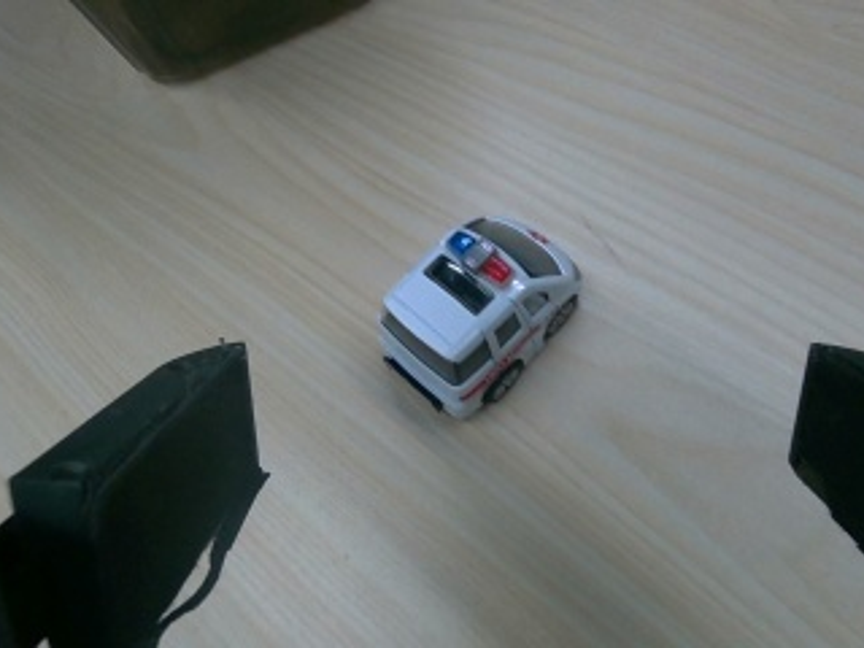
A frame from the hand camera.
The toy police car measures 2.4 inches across.
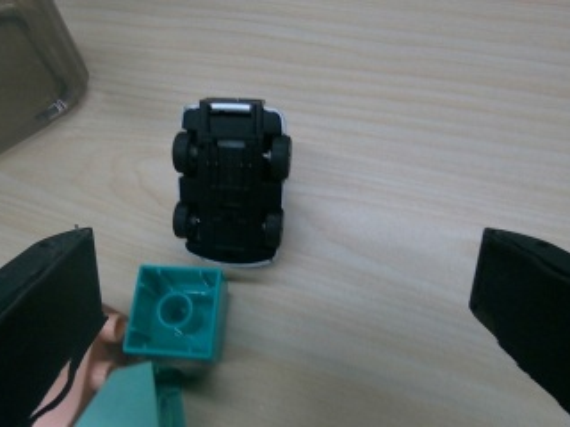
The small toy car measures 1.6 inches across.
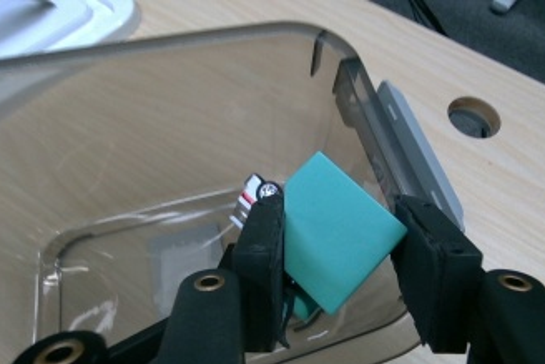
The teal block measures 1.2 inches across.
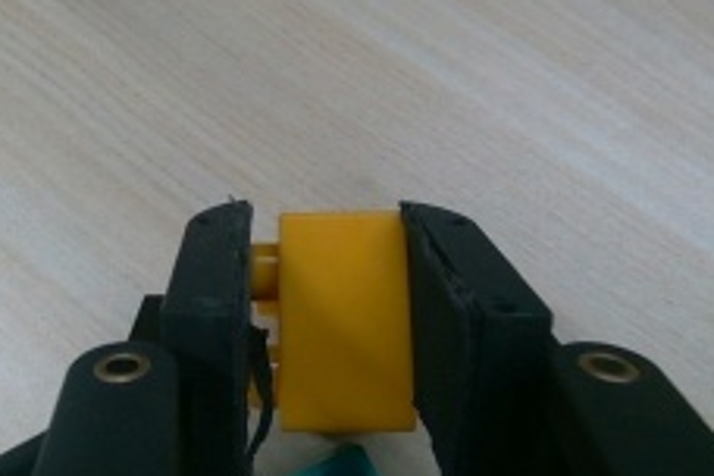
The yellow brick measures 0.7 inches across.
